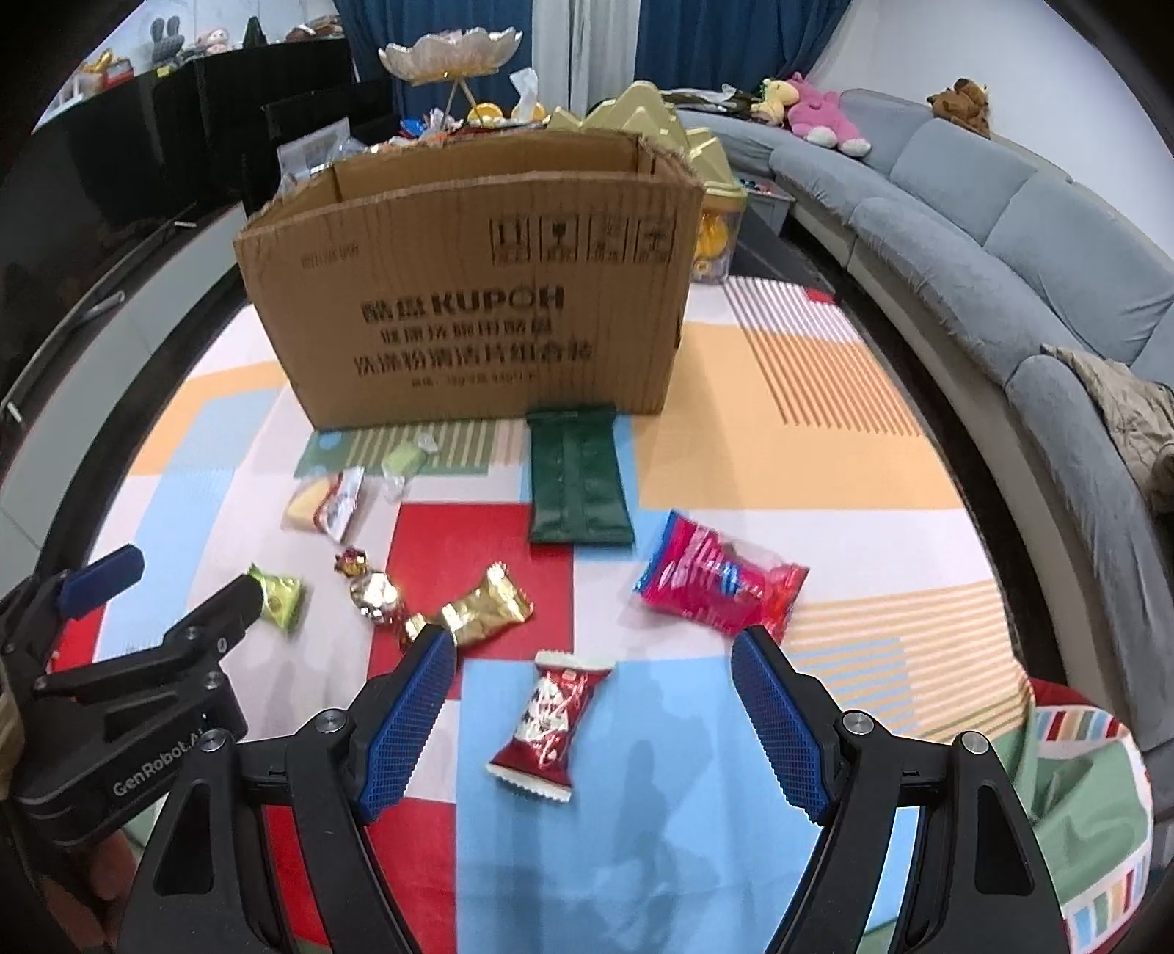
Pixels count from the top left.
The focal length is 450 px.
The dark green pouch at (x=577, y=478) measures 4.8cm across.
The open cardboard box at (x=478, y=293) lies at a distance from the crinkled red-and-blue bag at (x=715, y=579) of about 17.0cm.
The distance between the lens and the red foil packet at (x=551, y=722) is 15.8cm.
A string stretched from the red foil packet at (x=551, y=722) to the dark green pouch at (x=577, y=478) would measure 12.6cm.
